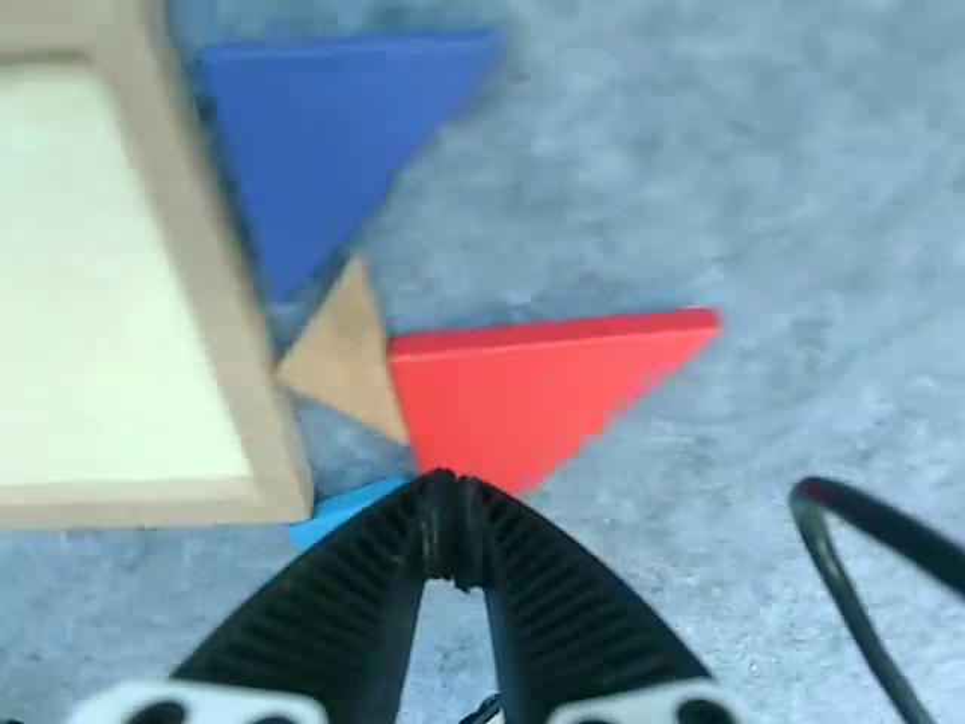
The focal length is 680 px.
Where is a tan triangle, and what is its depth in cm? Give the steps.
Location: (346, 362)
Opposite edges: (276, 373), (385, 348)
Size in the image = sqrt((385 - 276)**2 + (373 - 348)**2) = 112 px
True size ~ 2.4 cm
Depth = focal length * true size / size in the image = 680 * 2.4 / 112 = 14.6 cm
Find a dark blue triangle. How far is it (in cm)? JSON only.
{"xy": [324, 136], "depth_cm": 11.2}
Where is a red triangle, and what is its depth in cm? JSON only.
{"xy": [529, 386], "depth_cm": 14.5}
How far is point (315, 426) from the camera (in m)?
0.16
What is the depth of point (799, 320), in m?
0.15
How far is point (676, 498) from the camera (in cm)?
17.8
